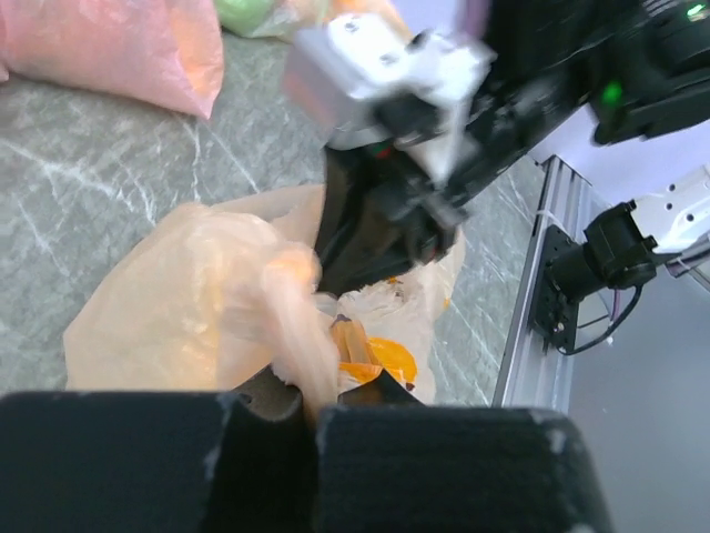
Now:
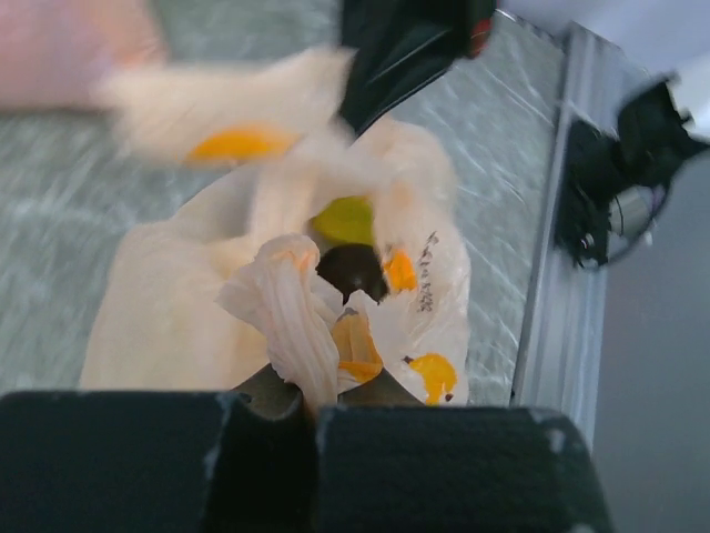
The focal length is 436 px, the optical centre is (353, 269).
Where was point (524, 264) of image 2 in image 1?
[500, 336]
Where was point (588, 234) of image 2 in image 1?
[559, 323]
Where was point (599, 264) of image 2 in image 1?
[567, 353]
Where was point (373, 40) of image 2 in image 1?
moved
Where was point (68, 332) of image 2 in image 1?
[58, 289]
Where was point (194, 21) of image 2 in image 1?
[245, 67]
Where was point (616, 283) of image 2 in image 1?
[581, 373]
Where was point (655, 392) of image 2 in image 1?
[614, 487]
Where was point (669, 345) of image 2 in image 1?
[627, 444]
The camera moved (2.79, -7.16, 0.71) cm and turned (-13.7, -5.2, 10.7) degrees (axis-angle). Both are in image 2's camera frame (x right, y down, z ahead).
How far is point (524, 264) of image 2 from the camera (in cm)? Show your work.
In image 1: (500, 336)
Lens distortion: small
Without the rotation = (500, 336) rotated by (13.7, 5.2, -10.7) degrees = (546, 199)
Parallax in y = 199 - 264 = -65 px
Pixels from centre = 199 - 269 = -70 px
Depth = (focal length × move down - pixels from centre × move ahead) / parallax = (436 × (-7.16) - (-70) × 0.71) / (-65) = (-3121.76 - (-49.7)) / (-65) = -3072.06 / (-65) = 47.3 cm
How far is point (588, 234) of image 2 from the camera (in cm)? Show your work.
In image 1: (559, 323)
Lens distortion: small
Without the rotation = (559, 323) rotated by (13.7, 5.2, -10.7) degrees = (609, 173)
Parallax in y = 173 - 234 = -61 px
Pixels from centre = 173 - 269 = -96 px
Depth = (focal length × move down - pixels from centre × move ahead) / parallax = (436 × (-7.16) - (-96) × 0.71) / (-61) = (-3121.76 - (-68.16)) / (-61) = -3053.6 / (-61) = 50.1 cm
